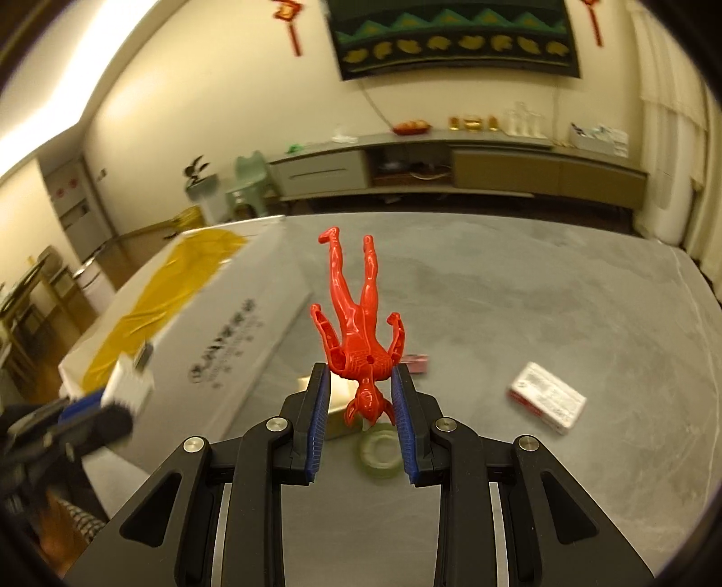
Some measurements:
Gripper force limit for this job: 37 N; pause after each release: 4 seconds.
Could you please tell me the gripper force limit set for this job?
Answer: 37 N
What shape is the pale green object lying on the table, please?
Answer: It is round, like a ring.
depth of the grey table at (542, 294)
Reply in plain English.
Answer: 29.0 cm or so.
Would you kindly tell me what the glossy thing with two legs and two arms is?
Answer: It is a red plastic toy figure, held upside down.
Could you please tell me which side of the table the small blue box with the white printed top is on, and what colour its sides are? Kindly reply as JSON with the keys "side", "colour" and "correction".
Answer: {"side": "right", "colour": "red", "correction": "The small box with the white printed top has red sides, not blue."}
